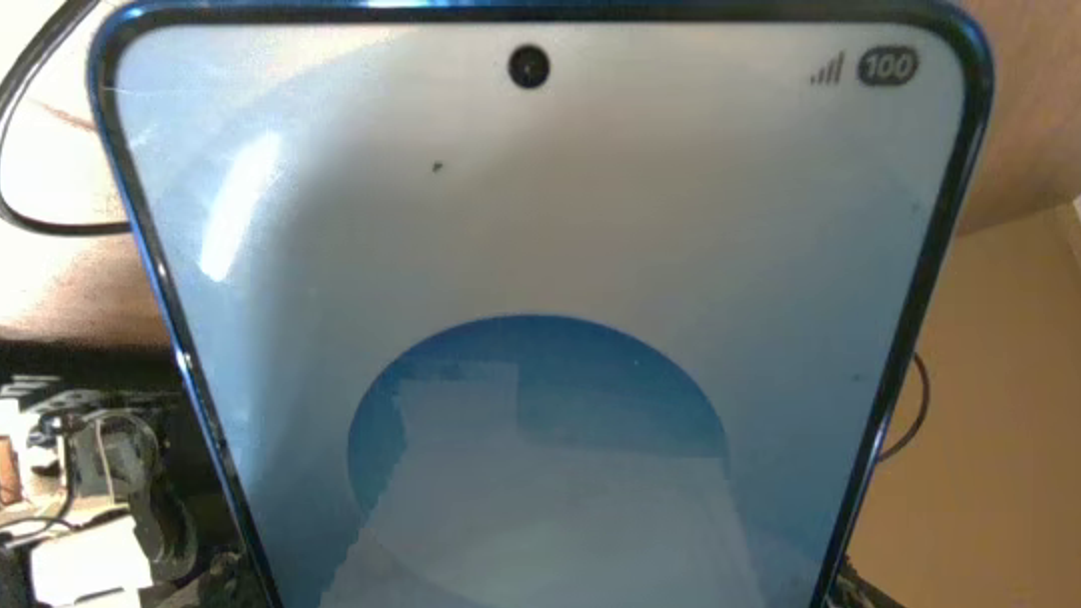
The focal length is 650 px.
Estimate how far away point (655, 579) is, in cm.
8.6
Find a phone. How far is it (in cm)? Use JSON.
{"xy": [543, 237], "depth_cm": 6.4}
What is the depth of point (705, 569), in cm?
8.5
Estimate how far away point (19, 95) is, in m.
0.198
